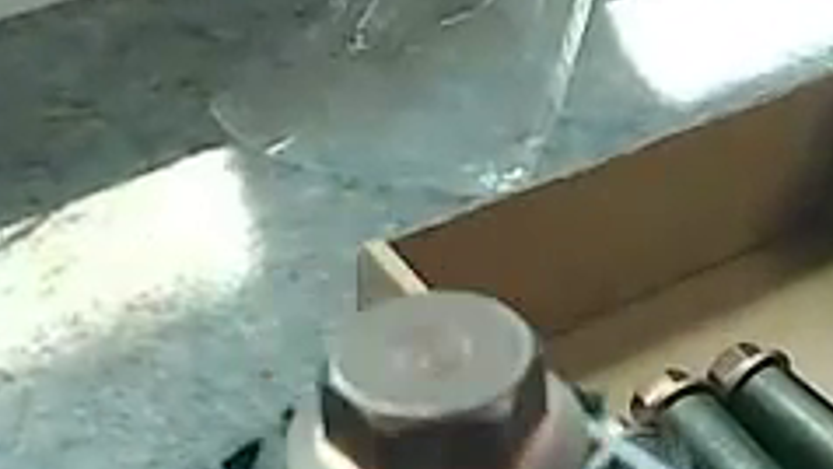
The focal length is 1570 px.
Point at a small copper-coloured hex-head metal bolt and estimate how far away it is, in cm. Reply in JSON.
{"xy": [435, 439], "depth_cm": 10.6}
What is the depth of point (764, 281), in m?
0.403
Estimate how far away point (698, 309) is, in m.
0.394
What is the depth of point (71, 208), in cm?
43.1
